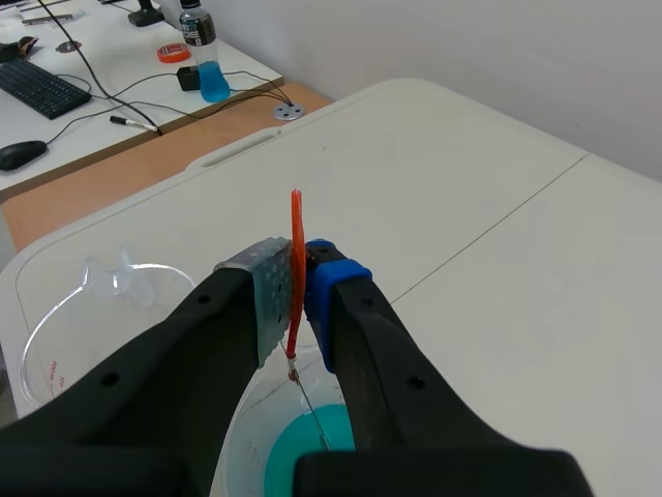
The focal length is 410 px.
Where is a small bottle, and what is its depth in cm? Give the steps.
Pixel: (199, 31)
Edges: (191, 53), (217, 46)
Size in pixels = √((217 − 191)² + (53 − 46)²) = 27 px
Physical size ≈ 5.8 cm
Distance = focal length × physical size / size in pixels = 410 × 5.8 / 27 = 88.1 cm
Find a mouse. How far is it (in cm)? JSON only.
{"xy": [17, 154], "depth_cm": 82.1}
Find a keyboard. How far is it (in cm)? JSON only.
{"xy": [44, 92], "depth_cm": 100.9}
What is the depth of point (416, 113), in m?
0.51
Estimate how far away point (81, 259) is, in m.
0.37
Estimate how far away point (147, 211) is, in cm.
40.8
